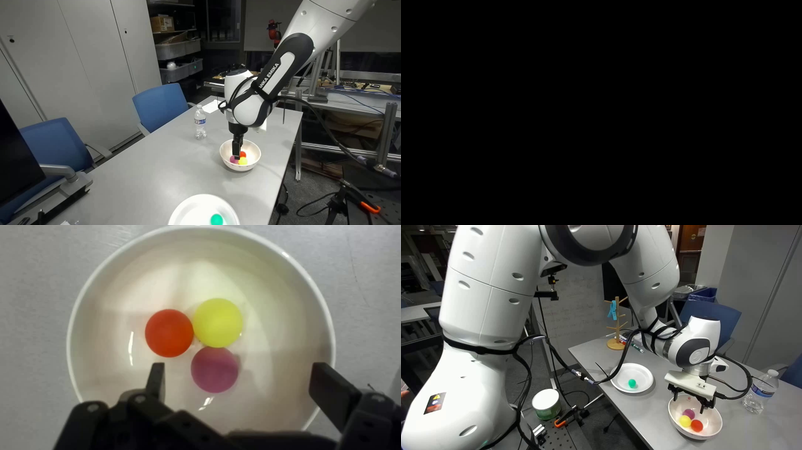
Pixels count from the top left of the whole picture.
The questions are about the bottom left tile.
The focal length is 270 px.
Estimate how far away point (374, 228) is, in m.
0.212
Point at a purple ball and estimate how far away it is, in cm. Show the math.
Location: (214, 373)
Endpoints: (190, 368), (238, 372)
Apparent size = sqrt((238 - 190)^2 + (372 - 368)^2) = 48 px
Actual size: about 3.7 cm
Distance from the camera = focal length * actual size / apparent size = 270 * 3.7 / 48 = 20.8 cm
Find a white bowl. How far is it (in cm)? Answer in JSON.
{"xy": [274, 291], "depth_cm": 19.3}
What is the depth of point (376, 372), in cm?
24.4
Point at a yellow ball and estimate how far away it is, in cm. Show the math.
Location: (218, 322)
Endpoints: (192, 323), (243, 323)
Apparent size = 243 - 192 = 51 px
Actual size: about 3.9 cm
Distance from the camera = focal length * actual size / apparent size = 270 * 3.9 / 51 = 20.6 cm
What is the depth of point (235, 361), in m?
0.215
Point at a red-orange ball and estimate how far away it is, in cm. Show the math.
Location: (169, 333)
Endpoints: (145, 333), (193, 333)
Apparent size = 193 - 145 = 48 px
Actual size: about 3.8 cm
Distance from the camera = focal length * actual size / apparent size = 270 * 3.8 / 48 = 21.4 cm
